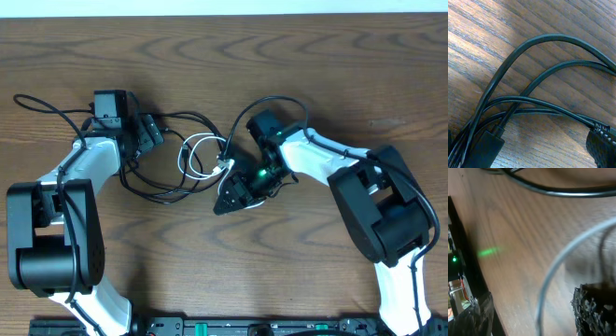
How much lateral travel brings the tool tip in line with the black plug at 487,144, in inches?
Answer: left 0.7 inches
